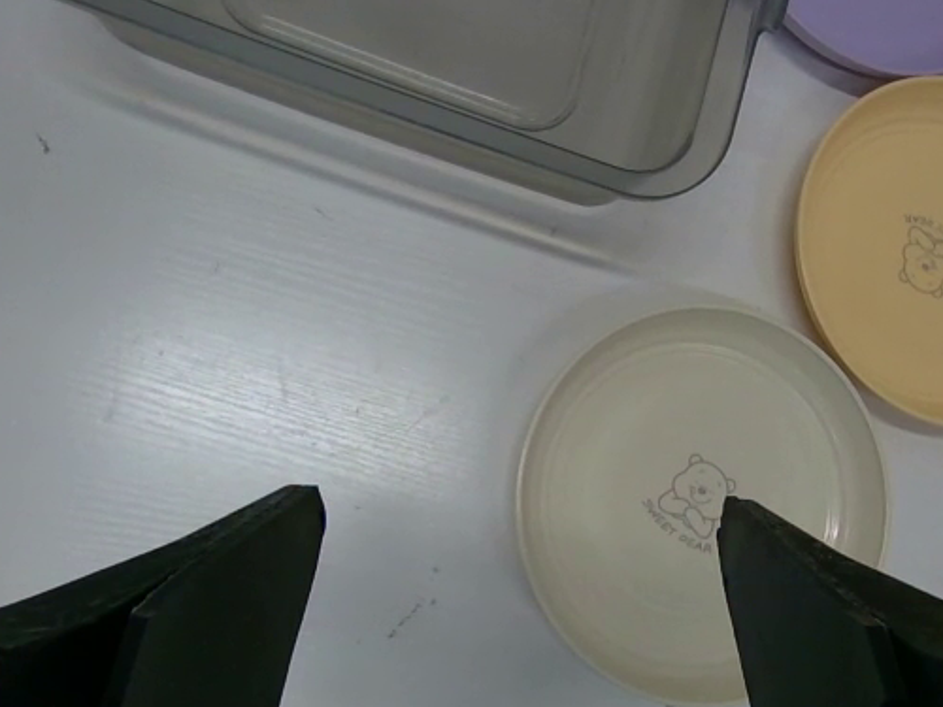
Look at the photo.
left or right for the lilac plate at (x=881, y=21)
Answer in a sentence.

For alignment with the lilac plate at (x=881, y=21), the direction of travel is right.

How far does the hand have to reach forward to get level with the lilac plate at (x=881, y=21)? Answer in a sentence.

Depth-wise, along the approach, the lilac plate at (x=881, y=21) lies in front of the fingers by 37.5 centimeters.

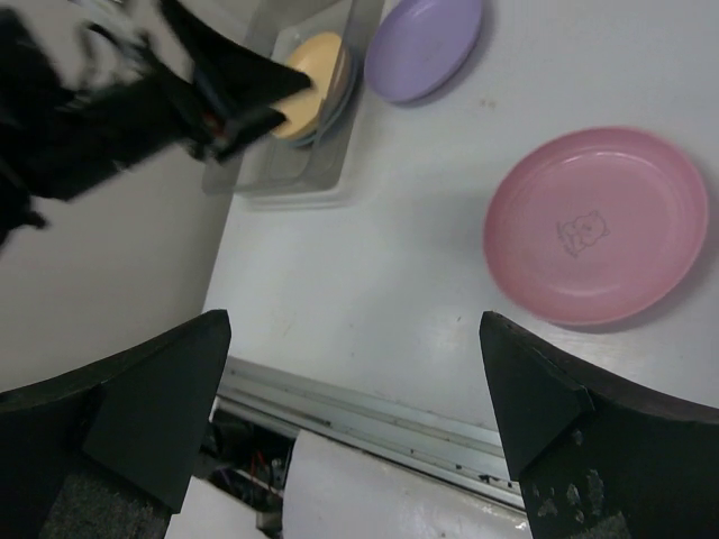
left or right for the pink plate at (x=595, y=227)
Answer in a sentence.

For alignment with the pink plate at (x=595, y=227), the direction of travel is right.

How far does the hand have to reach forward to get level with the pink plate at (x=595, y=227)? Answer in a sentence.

Depth-wise, along the approach, the pink plate at (x=595, y=227) lies in front of the fingers by 22.5 centimeters.

